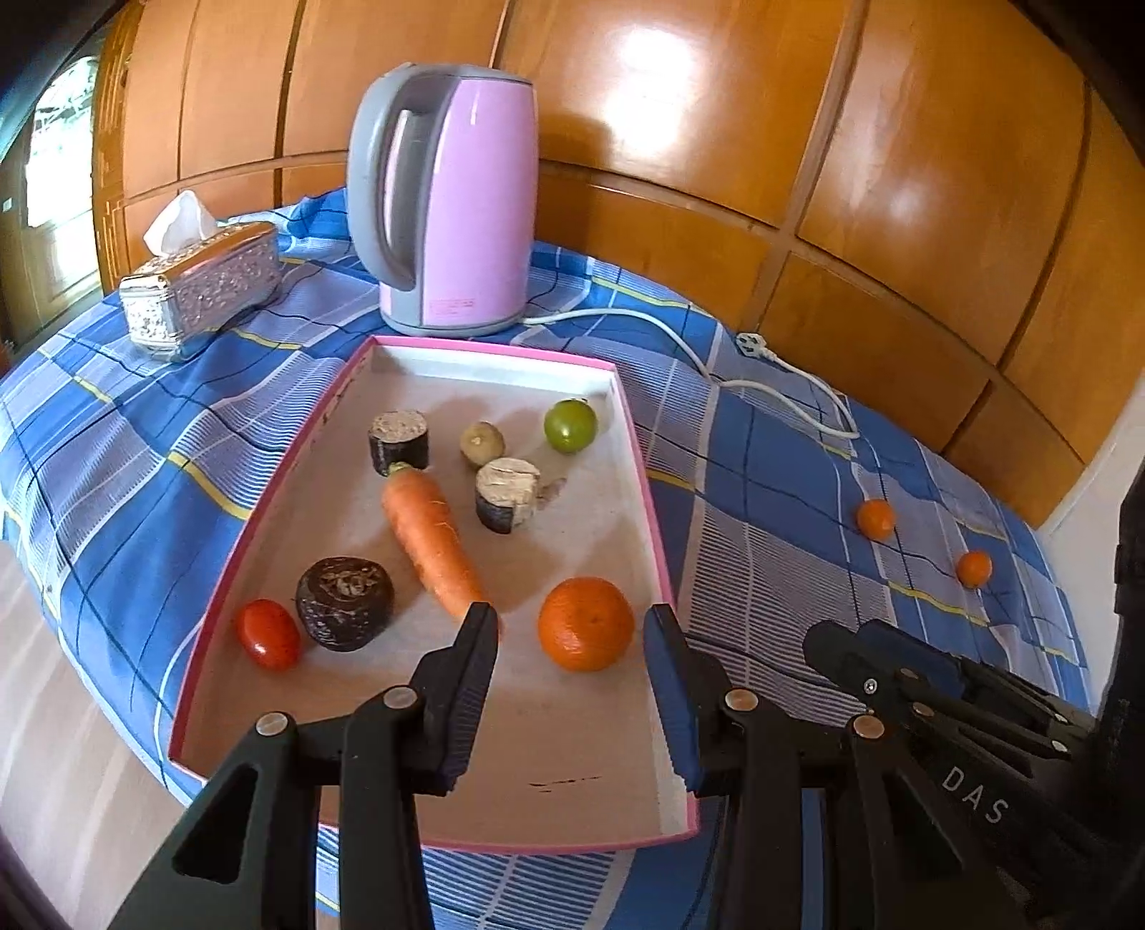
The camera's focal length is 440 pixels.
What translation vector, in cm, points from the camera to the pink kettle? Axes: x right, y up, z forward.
(-9.0, 25.9, 23.0)
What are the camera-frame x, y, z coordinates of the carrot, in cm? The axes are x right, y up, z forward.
(-6.8, -0.3, 18.8)
